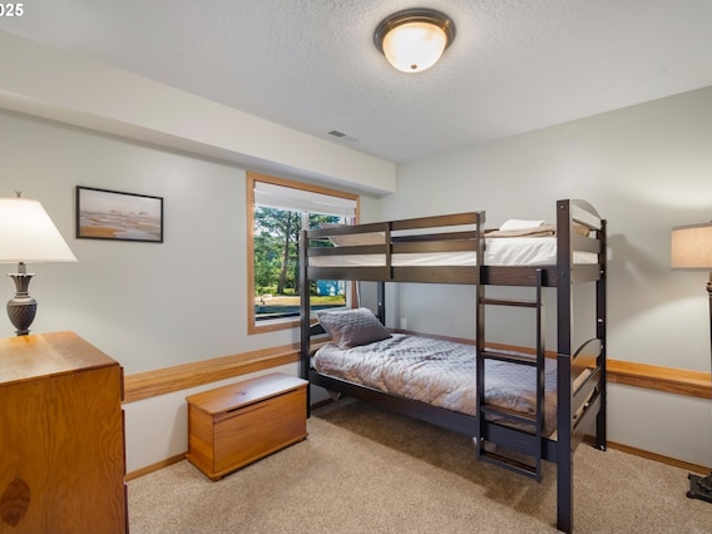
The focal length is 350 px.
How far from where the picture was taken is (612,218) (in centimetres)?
259

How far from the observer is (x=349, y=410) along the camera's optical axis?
3.32m

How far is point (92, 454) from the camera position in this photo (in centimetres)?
108

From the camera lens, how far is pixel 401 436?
2.79 metres

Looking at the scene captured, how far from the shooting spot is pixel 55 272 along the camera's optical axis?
213 cm

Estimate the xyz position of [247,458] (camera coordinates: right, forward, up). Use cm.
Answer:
(-72, 238, -128)

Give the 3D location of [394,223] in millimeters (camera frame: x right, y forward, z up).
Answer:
(269, 2442, 300)

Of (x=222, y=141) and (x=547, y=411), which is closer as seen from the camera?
(x=547, y=411)

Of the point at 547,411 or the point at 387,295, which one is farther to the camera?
the point at 387,295

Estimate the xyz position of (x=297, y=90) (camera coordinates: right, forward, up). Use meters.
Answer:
(-0.39, 2.36, 1.17)

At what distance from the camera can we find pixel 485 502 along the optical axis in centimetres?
198

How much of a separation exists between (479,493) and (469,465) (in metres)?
0.30

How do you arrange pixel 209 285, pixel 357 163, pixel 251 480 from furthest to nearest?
pixel 357 163
pixel 209 285
pixel 251 480

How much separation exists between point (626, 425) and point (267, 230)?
3.29 metres

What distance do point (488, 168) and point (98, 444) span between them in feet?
10.9

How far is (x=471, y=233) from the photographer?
213 cm

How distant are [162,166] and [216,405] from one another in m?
1.70

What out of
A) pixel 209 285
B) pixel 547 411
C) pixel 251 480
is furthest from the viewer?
pixel 209 285

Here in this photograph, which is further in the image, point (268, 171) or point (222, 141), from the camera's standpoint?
point (268, 171)

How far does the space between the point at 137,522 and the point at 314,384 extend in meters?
1.50

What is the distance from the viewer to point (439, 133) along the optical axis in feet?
10.1

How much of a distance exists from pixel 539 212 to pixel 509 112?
0.89 m

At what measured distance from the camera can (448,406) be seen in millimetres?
2206
